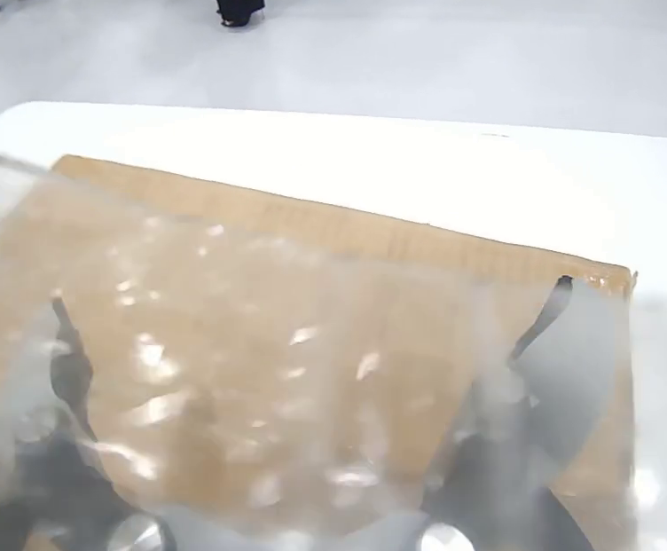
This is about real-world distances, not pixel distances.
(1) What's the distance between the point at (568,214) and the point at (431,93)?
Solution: 49.7 inches.
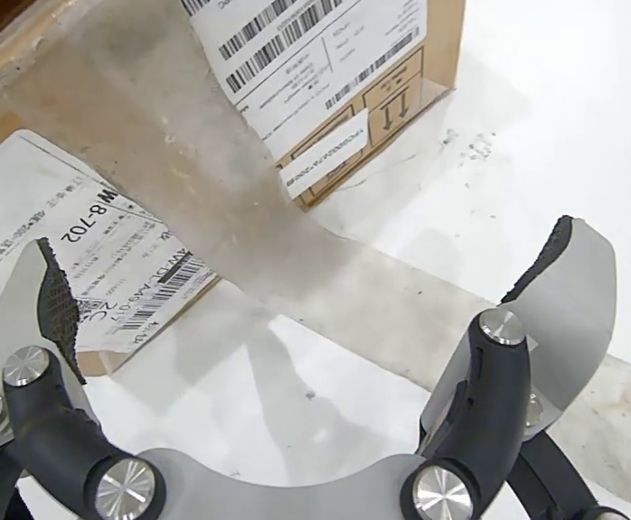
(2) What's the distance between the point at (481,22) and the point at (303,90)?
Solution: 5.6 inches.
